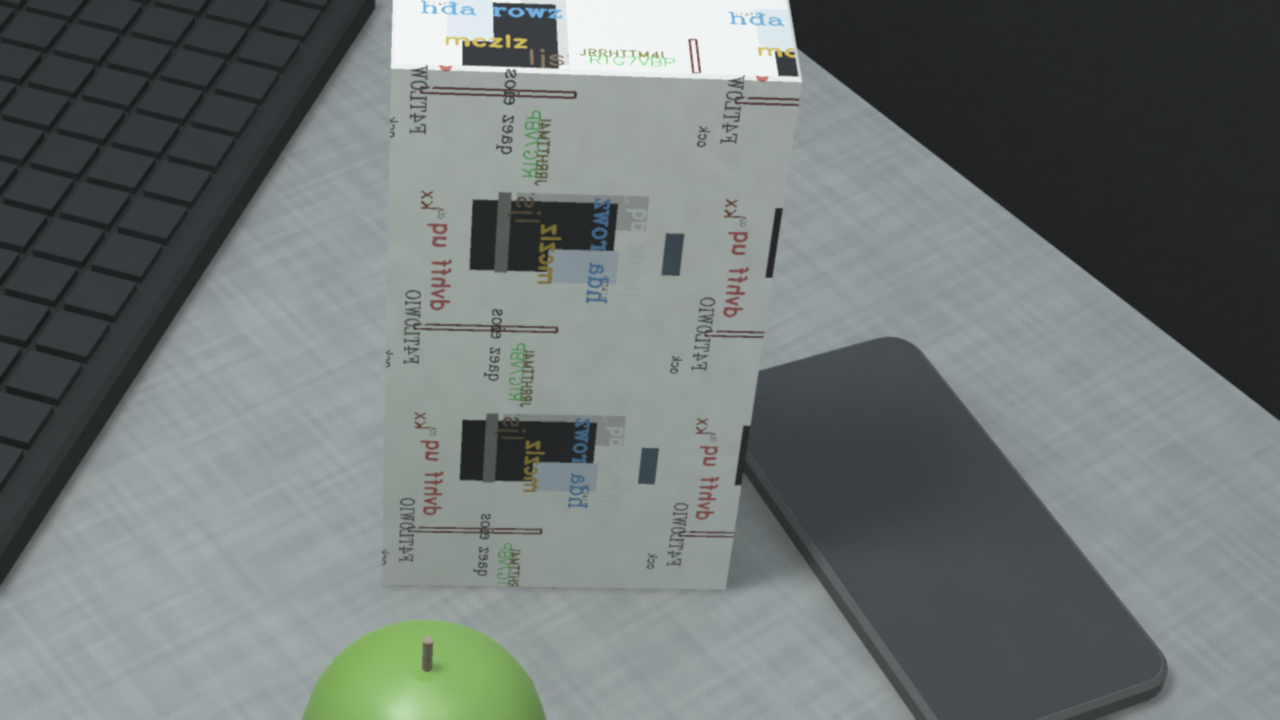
what depth is the phone seen at (939,544) at Answer: 731 millimeters
What's the distance from my viewpoint to the point at (97,642)? Answer: 691 millimeters
Estimate how far the point at (57,192) lies from the point at (608,182) in the physical scene. Answer: 249 millimeters
In this picture, how far from the camera is the point at (57,192)? Answer: 801 millimeters
